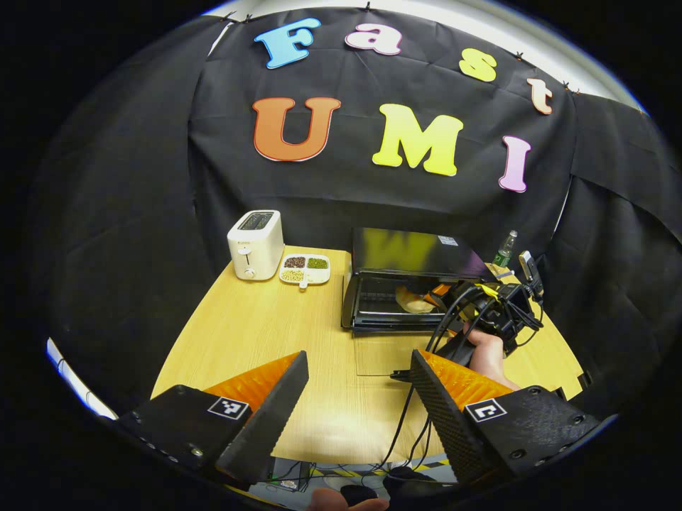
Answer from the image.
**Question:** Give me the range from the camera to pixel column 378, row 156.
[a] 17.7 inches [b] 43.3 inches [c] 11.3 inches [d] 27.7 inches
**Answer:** d

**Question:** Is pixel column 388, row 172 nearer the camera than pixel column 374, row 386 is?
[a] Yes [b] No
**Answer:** b

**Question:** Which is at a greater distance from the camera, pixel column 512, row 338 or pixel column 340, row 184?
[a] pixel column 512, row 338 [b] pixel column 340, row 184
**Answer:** b

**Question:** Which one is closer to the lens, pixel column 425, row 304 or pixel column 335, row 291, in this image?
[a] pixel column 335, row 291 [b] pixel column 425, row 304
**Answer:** b

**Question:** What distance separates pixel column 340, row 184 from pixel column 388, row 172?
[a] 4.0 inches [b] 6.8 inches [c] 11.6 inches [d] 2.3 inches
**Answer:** b

